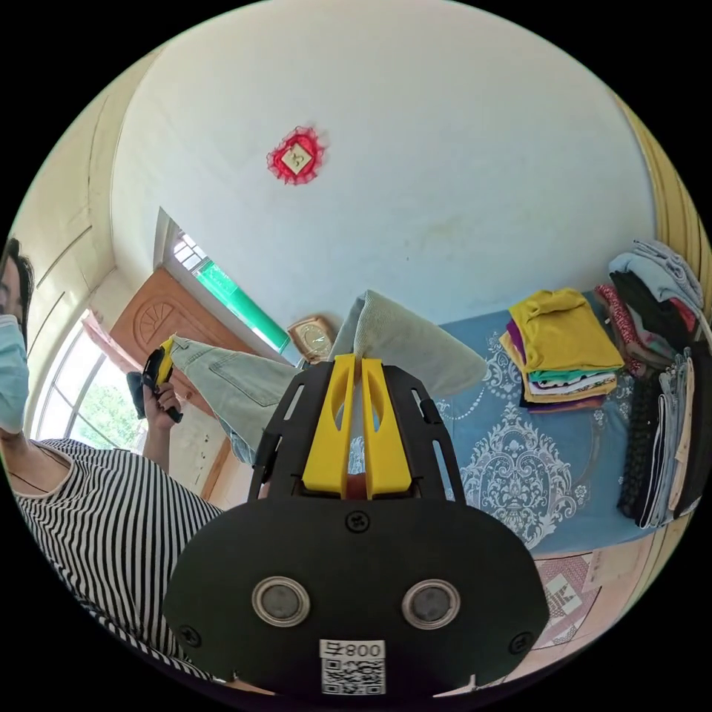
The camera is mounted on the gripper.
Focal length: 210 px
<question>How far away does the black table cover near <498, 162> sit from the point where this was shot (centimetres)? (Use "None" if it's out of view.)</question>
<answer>None</answer>
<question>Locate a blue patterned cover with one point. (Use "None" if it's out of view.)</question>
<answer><519, 460></answer>
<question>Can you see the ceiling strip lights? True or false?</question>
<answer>False</answer>
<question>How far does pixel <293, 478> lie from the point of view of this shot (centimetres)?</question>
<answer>5.9 cm</answer>
